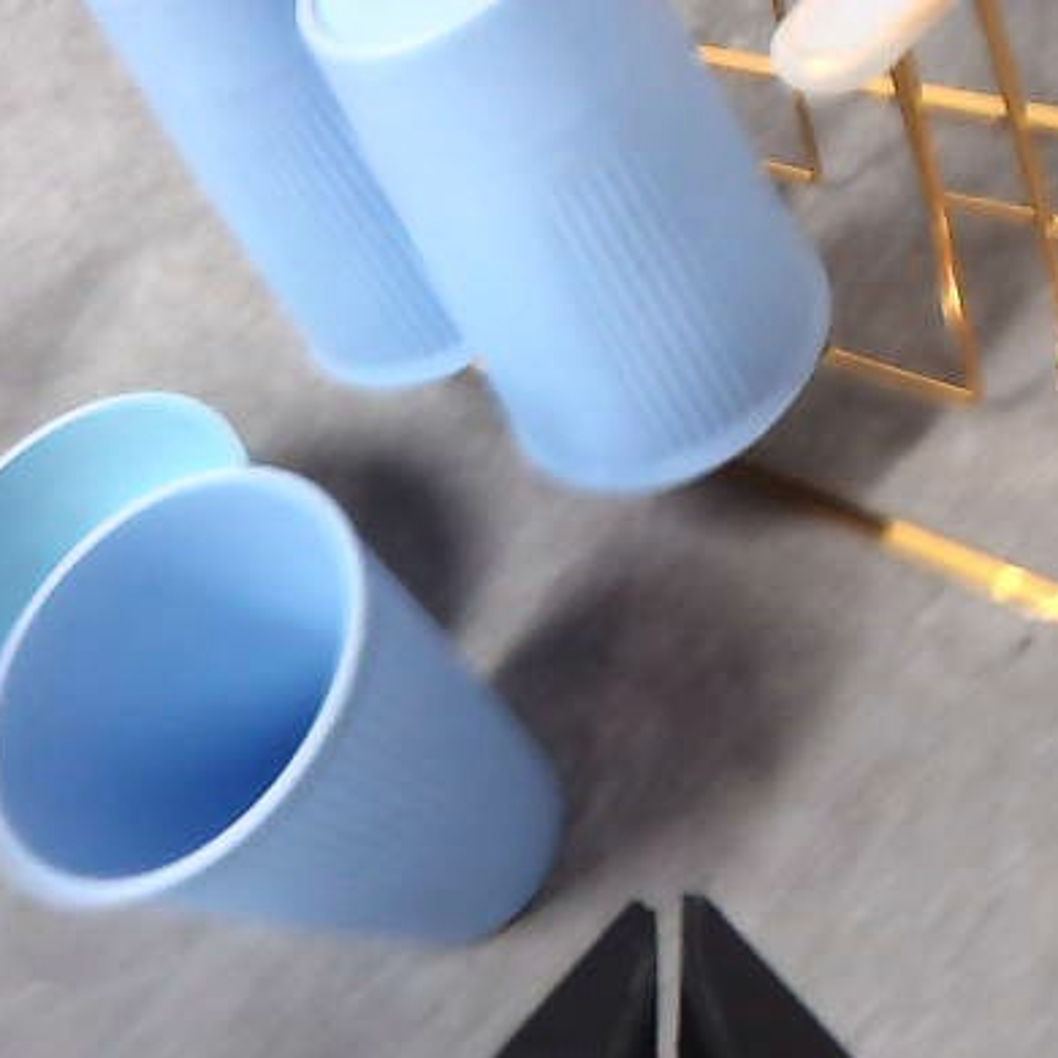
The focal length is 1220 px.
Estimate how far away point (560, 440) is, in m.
0.280
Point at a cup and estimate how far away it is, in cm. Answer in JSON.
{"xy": [565, 164], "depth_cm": 21.8}
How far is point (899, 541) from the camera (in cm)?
30.0
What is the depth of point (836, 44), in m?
0.184
